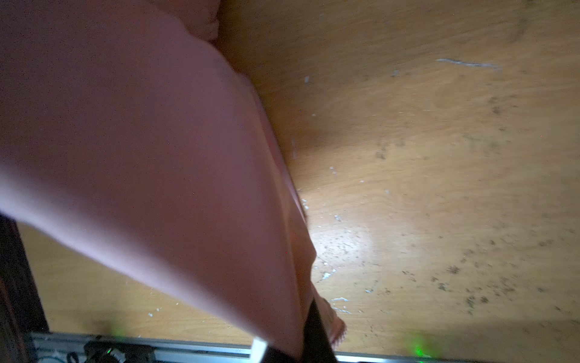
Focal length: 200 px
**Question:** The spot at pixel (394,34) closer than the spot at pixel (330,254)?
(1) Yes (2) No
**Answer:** (1) Yes

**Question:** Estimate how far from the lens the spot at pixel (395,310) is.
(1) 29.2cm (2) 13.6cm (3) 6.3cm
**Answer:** (1) 29.2cm

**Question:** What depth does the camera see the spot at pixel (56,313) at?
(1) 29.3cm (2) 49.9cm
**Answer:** (2) 49.9cm

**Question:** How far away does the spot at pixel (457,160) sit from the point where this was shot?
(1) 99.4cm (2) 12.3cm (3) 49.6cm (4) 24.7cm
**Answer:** (4) 24.7cm

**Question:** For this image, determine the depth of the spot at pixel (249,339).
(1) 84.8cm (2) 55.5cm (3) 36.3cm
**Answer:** (3) 36.3cm

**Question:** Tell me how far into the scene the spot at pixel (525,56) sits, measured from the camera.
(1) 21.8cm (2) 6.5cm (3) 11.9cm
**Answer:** (1) 21.8cm

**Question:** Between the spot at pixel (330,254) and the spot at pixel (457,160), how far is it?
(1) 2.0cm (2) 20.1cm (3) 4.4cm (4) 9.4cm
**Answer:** (2) 20.1cm

